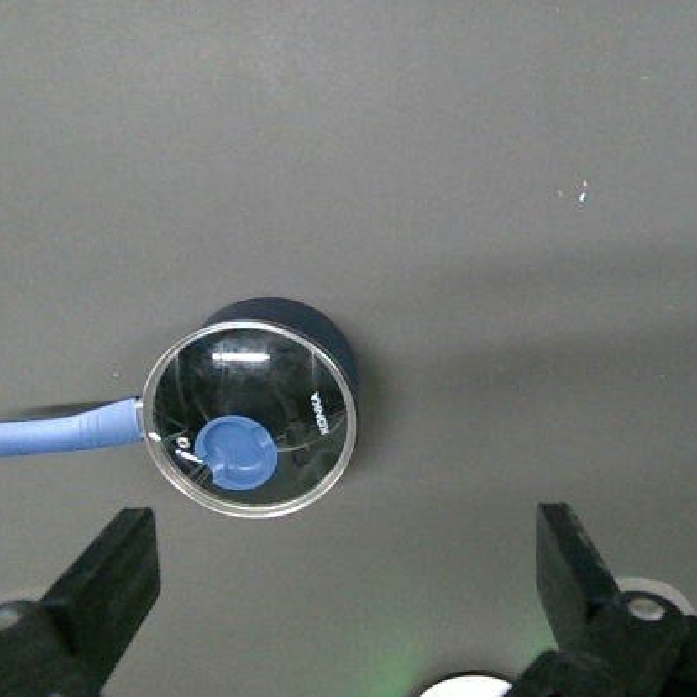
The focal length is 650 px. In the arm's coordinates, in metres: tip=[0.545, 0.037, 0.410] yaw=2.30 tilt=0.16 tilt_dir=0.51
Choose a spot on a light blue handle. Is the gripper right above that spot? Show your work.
Light blue handle: pixel (103, 427)
Going straight down, the gripper lands at: (394, 257)
Offset right in the picture: about -0.242 m
Offset up in the picture: about -0.127 m
Picture right, in the arm's axes = (cos(yaw), sin(yaw)) = (cos(2.30), sin(2.30)) = (-0.666, 0.746)
Picture up, in the arm's axes = (-sin(yaw), cos(yaw)) = (-0.746, -0.666)
Move = offset right * picture right + offset up * picture up = -0.242 * (-0.666, 0.746) + (-0.127) * (-0.746, -0.666) = (0.256, -0.096) m
New position = tip + move = (0.545, 0.037) + (0.256, -0.096) = (0.801, -0.059) m
Length of the move = sqrt(0.256^2 + (-0.096)^2) = 0.273 m
Lined up (within 0.02 m)? 0.273 >= 0.02, so no
